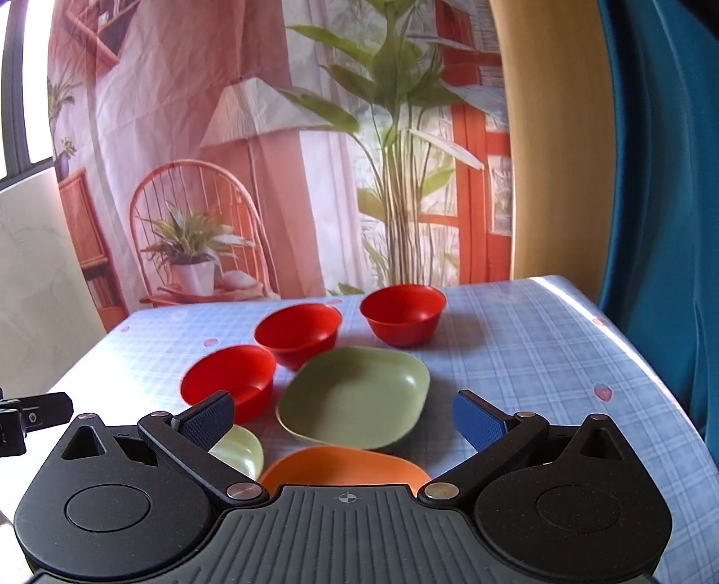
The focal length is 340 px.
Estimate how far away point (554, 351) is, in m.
0.37
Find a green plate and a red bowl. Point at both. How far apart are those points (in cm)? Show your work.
Green plate: pixel (363, 398), depth ≈ 35.7 cm
Red bowl: pixel (295, 333), depth ≈ 47.6 cm
Offset in the image plane ≈ 11.1 cm
Depth offset = 47.6 − 35.7 = 11.9 cm
Total distance = √(offset in the image plane² + depth offset²) = √(11.1² + 11.9²) = 16.3 cm
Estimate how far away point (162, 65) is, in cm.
51.9
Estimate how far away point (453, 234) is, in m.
0.61
